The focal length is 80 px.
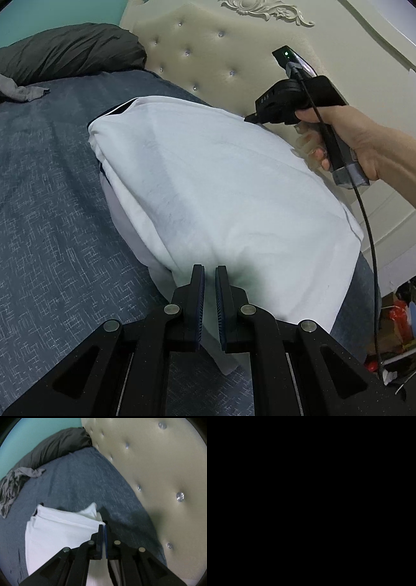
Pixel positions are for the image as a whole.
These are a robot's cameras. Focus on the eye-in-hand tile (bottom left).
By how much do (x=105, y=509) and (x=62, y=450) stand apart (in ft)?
1.79

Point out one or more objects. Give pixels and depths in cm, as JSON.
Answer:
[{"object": "cream tufted headboard", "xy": [161, 469], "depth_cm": 10.8}, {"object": "white garment", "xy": [54, 531], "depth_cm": 13.1}]

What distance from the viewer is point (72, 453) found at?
445 mm

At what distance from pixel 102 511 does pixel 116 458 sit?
0.21 metres

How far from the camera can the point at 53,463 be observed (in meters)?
0.44

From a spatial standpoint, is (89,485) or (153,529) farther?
(89,485)

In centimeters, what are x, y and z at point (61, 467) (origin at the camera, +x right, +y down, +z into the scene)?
(-25.2, -23.8, 39.0)

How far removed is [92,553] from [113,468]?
31.8 centimetres

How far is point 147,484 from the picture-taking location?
6.55 inches

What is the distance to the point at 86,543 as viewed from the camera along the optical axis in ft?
0.25

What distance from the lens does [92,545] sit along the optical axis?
0.07 meters

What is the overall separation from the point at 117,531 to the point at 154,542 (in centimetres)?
11.2

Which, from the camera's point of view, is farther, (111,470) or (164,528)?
(111,470)

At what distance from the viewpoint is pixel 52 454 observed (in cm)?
40.9

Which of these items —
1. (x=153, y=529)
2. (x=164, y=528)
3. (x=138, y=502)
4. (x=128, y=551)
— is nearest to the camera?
(x=128, y=551)

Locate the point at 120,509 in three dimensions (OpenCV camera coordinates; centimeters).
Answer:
(4.9, 0.8, 22.4)

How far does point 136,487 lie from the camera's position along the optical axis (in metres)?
0.22

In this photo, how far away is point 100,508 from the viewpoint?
23.7 centimetres
